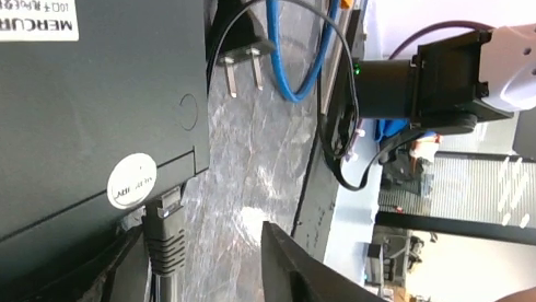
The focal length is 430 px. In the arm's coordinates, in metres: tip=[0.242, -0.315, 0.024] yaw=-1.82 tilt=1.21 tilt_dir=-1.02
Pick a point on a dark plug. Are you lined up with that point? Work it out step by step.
Dark plug: pixel (165, 240)
Spot straight below the gripper: (202, 232)
Gap right in the picture ≈ -0.024 m
Gap up in the picture ≈ 0.003 m
Picture right, in the arm's axes = (cos(yaw), sin(yaw)) = (cos(-1.82), sin(-1.82)) = (-0.247, -0.969)
Picture up, in the arm's axes = (-sin(yaw), cos(yaw)) = (0.969, -0.247)
Move = gap right × picture right + gap up × picture up = -0.024 × (-0.247, -0.969) + 0.003 × (0.969, -0.247) = (0.009, 0.023) m
Goal = tip + move = (0.242, -0.315) + (0.009, 0.023) = (0.251, -0.292) m
Distance to move = √(0.009² + 0.023²) = 0.025 m
Lined up (within 0.02 m)? 0.025 ≥ 0.02, so no
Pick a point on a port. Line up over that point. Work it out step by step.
Port: pixel (170, 198)
Spot straight below the gripper: (202, 232)
Gap right in the picture ≈ -0.023 m
Gap up in the picture ≈ 0.016 m
Picture right, in the arm's axes = (cos(yaw), sin(yaw)) = (cos(-1.82), sin(-1.82)) = (-0.247, -0.969)
Picture up, in the arm's axes = (-sin(yaw), cos(yaw)) = (0.969, -0.247)
Move = gap right × picture right + gap up × picture up = -0.023 × (-0.247, -0.969) + 0.016 × (0.969, -0.247) = (0.021, 0.018) m
Goal = tip + move = (0.242, -0.315) + (0.021, 0.018) = (0.263, -0.297) m
Distance to move = √(0.021² + 0.018²) = 0.028 m
Lined up before the move (within 0.02 m)? 0.028 ≥ 0.02, so no
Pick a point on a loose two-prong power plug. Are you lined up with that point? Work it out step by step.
Loose two-prong power plug: pixel (236, 35)
Spot straight below the gripper: (202, 232)
Gap right in the picture ≈ 0.041 m
Gap up in the picture ≈ 0.073 m
Picture right, in the arm's axes = (cos(yaw), sin(yaw)) = (cos(-1.82), sin(-1.82)) = (-0.247, -0.969)
Picture up, in the arm's axes = (-sin(yaw), cos(yaw)) = (0.969, -0.247)
Move = gap right × picture right + gap up × picture up = 0.041 × (-0.247, -0.969) + 0.073 × (0.969, -0.247) = (0.061, -0.058) m
Goal = tip + move = (0.242, -0.315) + (0.061, -0.058) = (0.303, -0.373) m
Distance to move = √(0.061² + (-0.058)²) = 0.084 m
Lined up (within 0.02 m)? 0.084 ≥ 0.02, so no
